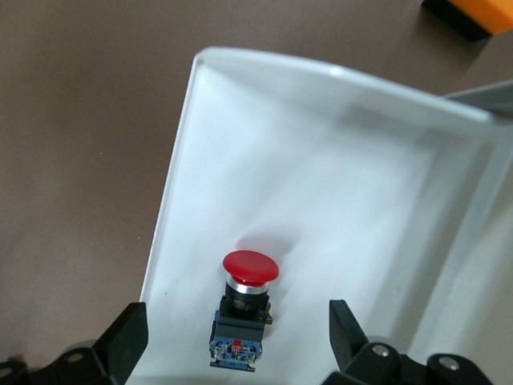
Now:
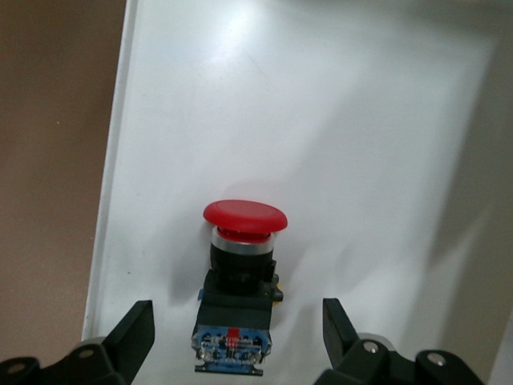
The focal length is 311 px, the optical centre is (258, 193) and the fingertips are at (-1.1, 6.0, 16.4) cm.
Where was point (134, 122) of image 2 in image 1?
[177, 193]
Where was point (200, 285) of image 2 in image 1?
[216, 306]
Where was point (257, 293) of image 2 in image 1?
[255, 317]
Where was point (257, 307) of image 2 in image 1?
[255, 328]
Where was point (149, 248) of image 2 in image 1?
[181, 278]
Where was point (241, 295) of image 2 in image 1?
[244, 319]
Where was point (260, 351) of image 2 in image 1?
[254, 355]
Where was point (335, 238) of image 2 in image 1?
[312, 282]
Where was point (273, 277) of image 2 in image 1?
[266, 306]
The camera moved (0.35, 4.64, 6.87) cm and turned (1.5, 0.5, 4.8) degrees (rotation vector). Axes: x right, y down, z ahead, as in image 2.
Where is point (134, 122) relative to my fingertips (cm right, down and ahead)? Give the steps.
Match in image 1: (177, 193)
Lens distortion: small
Corrected for the turn = (177, 193) rotated by (-1.5, -0.5, -4.8) degrees = (175, 208)
Shift in y = 208 - 122 = 86 px
Pixels from centre = 208 - 193 = 15 px
Depth = (focal length × move down - pixels from centre × move ahead) / shift = (311 × 4.64 - 15 × 6.87) / 86 = (1443.04 - 103.05) / 86 = 1339.99 / 86 = 15.6 cm
Right of the camera = (x - centre x) × depth / focal length = (134 - 258) × 15.6 / 311 = -6.2 cm
Down from the camera = (y - centre y) × depth / focal length = (122 - 193) × 15.6 / 311 = -3.6 cm
From the fingertips = (right, down, depth) - fingertips = (-6.2, -3.6, 15.6) - (-1.1, 6.0, 16.4) = (-5.1, -9.6, -0.8) cm
If I closed now, would that point be between the fingertips? no
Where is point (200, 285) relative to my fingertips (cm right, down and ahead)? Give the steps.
Match in image 1: (216, 306)
Lens distortion: small
Corrected for the turn = (216, 306) rotated by (-1.5, -0.5, -4.8) degrees = (223, 319)
Shift in y = 319 - 285 = 34 px
Pixels from centre = 319 - 193 = 126 px
Depth = (focal length × move down - pixels from centre × move ahead) / shift = (311 × 4.64 - 126 × 6.87) / 34 = (1443.04 - 865.62) / 34 = 577.42 / 34 = 17.0 cm
Right of the camera = (x - centre x) × depth / focal length = (200 - 258) × 17.0 / 311 = -3.2 cm
Down from the camera = (y - centre y) × depth / focal length = (285 - 193) × 17.0 / 311 = 5.0 cm
From the fingertips = (right, down, depth) - fingertips = (-3.2, 5.0, 17.0) - (-1.1, 6.0, 16.4) = (-2.1, -1.0, 0.6) cm
If I closed now, would that point be between the fingertips? maybe
